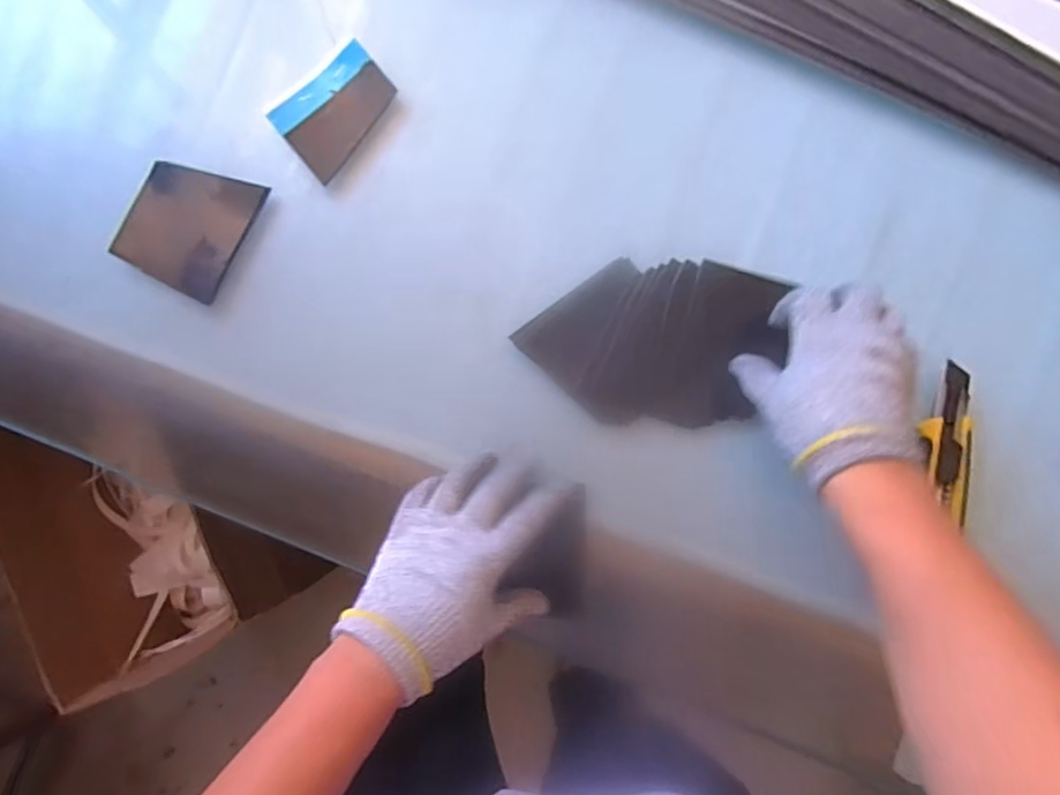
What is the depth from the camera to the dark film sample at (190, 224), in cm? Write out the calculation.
Edge pixels: (214, 173), (158, 281)
Physical size parallel to the image plane ≈ 9.4 cm
Apparent size = √((214 − 158)² + (281 − 173)²) = 122 px
Focal length ≈ 650 px
Depth = focal length × physical size ÷ apparent size = 650 × 9.4 ÷ 122 = 50.1 cm
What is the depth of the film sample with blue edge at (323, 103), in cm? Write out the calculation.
Edge pixels: (293, 151), (384, 73)
Physical size parallel to the image plane ≈ 9.2 cm
Apparent size = √((384 − 293)² + (151 − 73)²) = 120 px
Depth = focal length × physical size ÷ apparent size = 650 × 9.2 ÷ 120 = 49.8 cm
